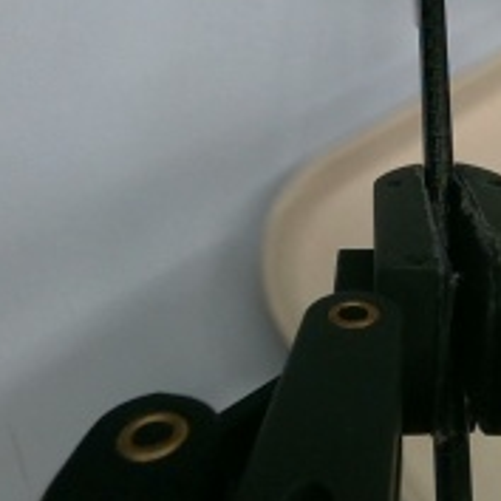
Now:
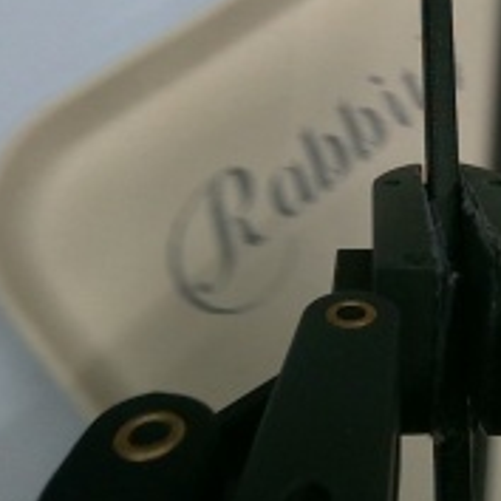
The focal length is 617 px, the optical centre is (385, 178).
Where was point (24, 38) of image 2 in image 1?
[274, 90]
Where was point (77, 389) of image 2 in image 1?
hidden
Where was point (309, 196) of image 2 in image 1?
out of view
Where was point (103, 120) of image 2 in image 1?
[354, 175]
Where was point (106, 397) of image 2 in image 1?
hidden
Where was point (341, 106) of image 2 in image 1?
out of view
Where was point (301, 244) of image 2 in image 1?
out of view
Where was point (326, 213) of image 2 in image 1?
out of view
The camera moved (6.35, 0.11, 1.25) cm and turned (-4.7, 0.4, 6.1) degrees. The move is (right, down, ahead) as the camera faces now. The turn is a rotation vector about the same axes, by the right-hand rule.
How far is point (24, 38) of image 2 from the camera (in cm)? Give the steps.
In image 1: (274, 90)
Lens distortion: small
Without the rotation = (274, 90) rotated by (4.7, -0.4, -6.1) degrees = (256, 50)
Disparity in x = 256 − 24 = 232 px
Pixels from centre = 256 − 385 = -129 px
Depth = (focal length × move right − pixels from centre × move ahead) / disparity = (617 × 6.35 − (-129) × 1.25) / 232 = (3917.95 − (-161.25)) / 232 = 4079.2 / 232 = 17.6 cm
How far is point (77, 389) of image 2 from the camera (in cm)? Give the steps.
In image 1: hidden, so can't triangulate
Estimated depth ≈ 12.5 cm
